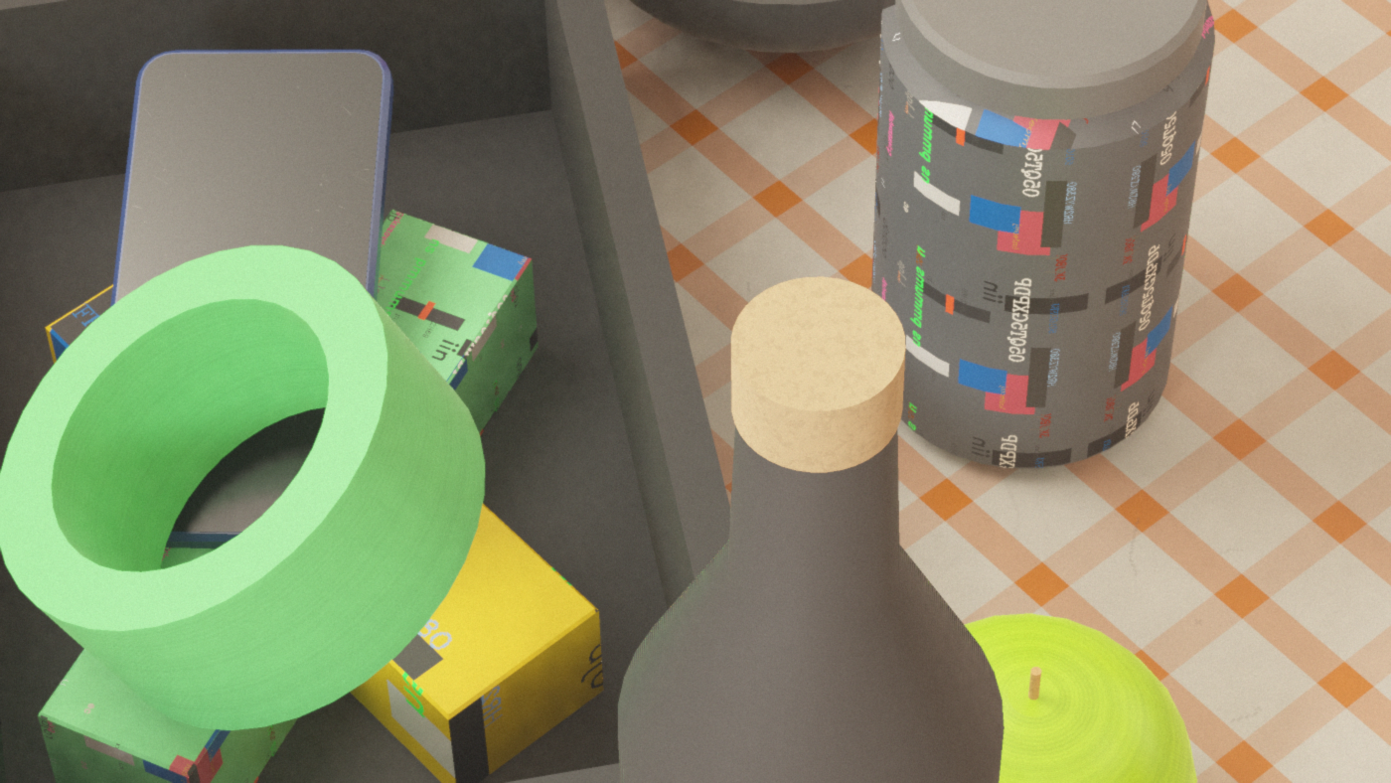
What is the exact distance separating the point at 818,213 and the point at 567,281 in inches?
3.02

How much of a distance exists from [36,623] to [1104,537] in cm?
28.4

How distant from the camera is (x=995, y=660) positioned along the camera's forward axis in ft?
2.81

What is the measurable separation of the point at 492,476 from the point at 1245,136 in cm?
24.9

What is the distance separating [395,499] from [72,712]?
113mm

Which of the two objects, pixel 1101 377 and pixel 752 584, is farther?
pixel 1101 377

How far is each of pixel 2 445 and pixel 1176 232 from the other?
0.32 meters

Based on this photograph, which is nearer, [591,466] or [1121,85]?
[1121,85]

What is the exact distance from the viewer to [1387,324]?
1016 mm

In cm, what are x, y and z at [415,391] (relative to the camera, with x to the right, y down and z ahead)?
(-6.5, 0.0, 84.8)

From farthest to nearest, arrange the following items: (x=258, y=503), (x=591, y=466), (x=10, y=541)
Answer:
(x=591, y=466), (x=258, y=503), (x=10, y=541)

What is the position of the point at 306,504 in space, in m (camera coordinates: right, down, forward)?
(-0.088, 0.026, 0.824)

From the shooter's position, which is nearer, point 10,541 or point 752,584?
point 752,584

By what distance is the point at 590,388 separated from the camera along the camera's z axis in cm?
100.1

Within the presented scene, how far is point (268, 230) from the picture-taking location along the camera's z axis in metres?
0.95

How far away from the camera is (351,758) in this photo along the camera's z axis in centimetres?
92.6

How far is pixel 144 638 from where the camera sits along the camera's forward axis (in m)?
0.83

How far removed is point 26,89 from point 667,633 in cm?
39.3

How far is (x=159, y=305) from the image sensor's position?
884 mm

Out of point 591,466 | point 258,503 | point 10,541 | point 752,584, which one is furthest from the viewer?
point 591,466

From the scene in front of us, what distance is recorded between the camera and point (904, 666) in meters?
0.68

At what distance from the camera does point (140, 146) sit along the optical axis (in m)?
0.96

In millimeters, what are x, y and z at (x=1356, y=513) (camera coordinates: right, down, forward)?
(177, 33, 975)
